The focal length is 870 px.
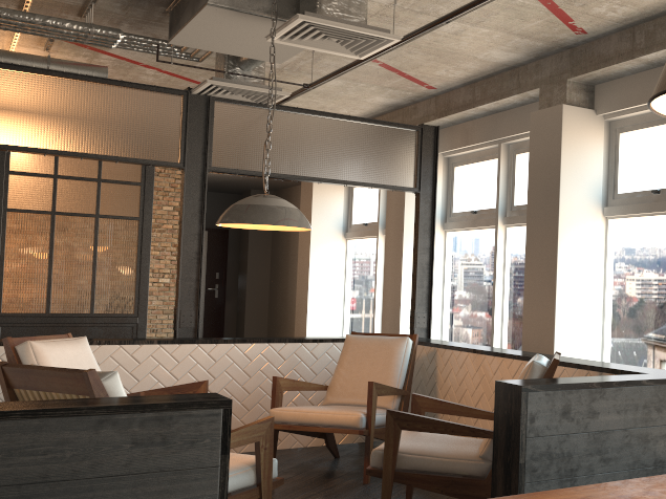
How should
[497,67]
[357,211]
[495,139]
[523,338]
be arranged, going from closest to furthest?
[523,338]
[497,67]
[495,139]
[357,211]

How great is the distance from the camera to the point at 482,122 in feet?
27.2

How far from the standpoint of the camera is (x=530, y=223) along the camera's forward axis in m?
6.80

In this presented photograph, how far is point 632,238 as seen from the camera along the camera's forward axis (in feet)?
20.7

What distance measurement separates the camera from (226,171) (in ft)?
25.2

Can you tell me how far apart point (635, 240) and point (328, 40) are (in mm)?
2598

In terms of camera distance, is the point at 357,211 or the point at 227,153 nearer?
the point at 227,153

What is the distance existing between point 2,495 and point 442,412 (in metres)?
2.44

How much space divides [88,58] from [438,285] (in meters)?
3.67

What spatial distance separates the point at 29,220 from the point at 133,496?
5382 millimetres

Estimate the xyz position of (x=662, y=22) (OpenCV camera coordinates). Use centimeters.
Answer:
(210, -152, 547)

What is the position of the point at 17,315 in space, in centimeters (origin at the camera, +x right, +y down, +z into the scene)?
(-238, 53, 821)

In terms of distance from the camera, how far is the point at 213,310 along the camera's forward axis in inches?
593

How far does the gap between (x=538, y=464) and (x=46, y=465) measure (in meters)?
1.85

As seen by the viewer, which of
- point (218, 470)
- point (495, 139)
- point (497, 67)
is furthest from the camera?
point (495, 139)

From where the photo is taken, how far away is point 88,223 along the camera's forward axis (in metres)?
8.40

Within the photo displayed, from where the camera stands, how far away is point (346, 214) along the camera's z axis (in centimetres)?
1188

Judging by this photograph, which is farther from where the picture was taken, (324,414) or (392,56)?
(392,56)

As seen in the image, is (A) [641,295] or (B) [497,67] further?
(B) [497,67]

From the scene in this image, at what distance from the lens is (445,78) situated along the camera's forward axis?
784cm

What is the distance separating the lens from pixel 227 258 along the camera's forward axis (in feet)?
49.7

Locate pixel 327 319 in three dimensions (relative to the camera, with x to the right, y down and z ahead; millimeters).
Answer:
(-36, 888, 11724)

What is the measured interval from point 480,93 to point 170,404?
5191mm
